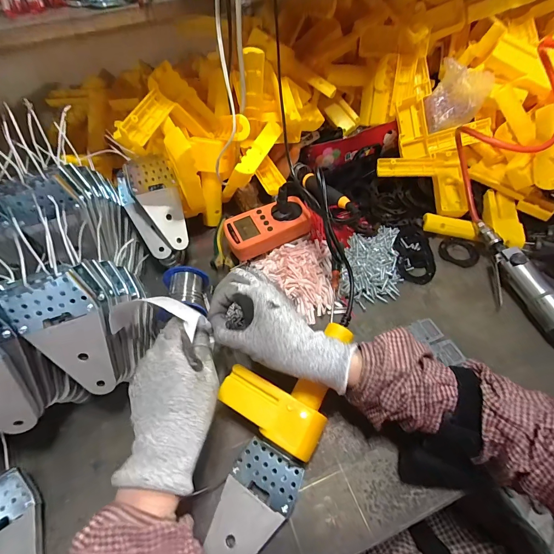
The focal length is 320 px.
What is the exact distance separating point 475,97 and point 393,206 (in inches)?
8.56

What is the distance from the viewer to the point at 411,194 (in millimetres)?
546

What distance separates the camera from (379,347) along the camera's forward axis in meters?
0.307

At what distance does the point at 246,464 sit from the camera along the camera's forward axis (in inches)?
13.00

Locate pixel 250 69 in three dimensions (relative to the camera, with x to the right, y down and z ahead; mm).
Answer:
(-35, -280, 422)

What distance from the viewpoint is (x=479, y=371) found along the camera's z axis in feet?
0.990

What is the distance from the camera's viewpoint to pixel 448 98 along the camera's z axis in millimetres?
531

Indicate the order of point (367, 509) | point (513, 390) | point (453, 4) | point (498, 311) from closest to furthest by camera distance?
point (513, 390) < point (367, 509) < point (498, 311) < point (453, 4)

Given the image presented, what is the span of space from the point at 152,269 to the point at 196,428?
0.313 meters

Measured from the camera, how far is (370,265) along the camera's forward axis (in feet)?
1.547

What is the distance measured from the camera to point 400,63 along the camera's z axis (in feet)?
1.789

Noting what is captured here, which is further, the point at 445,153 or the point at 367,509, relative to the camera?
the point at 445,153

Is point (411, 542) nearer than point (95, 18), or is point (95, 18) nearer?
point (95, 18)

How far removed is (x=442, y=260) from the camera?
19.15 inches

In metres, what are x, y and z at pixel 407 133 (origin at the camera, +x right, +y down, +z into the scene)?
(0.235, -0.259, 0.561)

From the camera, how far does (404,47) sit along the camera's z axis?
53.7 centimetres

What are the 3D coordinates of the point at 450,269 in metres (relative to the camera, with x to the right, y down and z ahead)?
(0.264, -0.011, 0.477)

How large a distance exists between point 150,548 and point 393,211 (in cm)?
50.9

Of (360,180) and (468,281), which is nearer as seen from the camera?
(468,281)

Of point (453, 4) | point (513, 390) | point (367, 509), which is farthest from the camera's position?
point (453, 4)

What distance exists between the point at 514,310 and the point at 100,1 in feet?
2.071

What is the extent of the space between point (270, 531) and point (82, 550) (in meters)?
0.160

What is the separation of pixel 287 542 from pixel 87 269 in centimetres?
33.1
